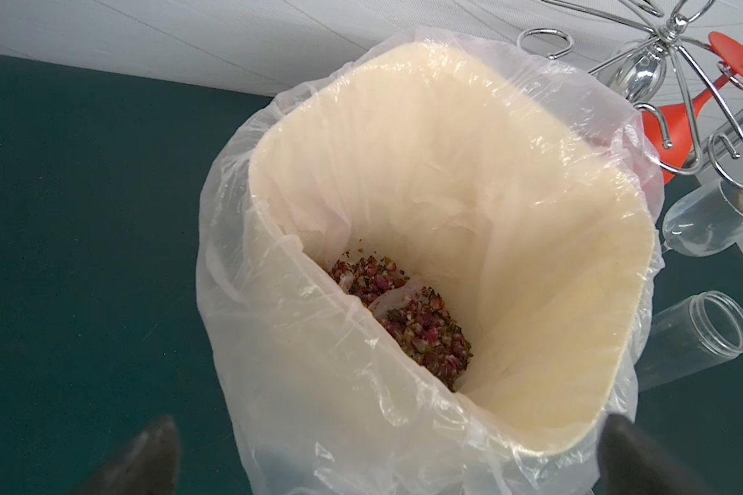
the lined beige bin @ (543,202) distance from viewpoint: 29.8 centimetres
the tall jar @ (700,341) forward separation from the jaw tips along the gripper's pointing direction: 21.4 centimetres
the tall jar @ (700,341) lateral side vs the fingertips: right
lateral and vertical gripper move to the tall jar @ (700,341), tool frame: right 27.1 centimetres, then down 17.8 centimetres
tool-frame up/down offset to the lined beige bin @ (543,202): down 4.7 centimetres
